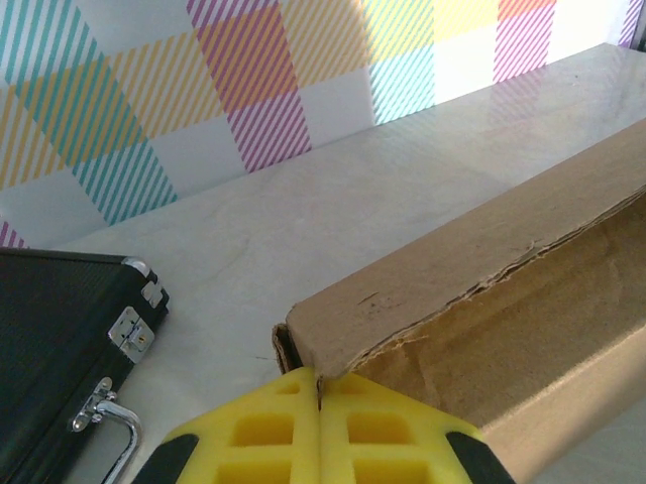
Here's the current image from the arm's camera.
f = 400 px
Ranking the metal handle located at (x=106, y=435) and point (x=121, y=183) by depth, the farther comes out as point (x=121, y=183).
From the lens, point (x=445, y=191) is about 15.4 inches away.
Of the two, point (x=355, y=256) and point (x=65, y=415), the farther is point (x=355, y=256).
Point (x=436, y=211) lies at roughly 14.7 inches from the camera.
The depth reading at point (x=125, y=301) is 11.2 inches.
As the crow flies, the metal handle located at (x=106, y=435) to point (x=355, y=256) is 9.0 inches.
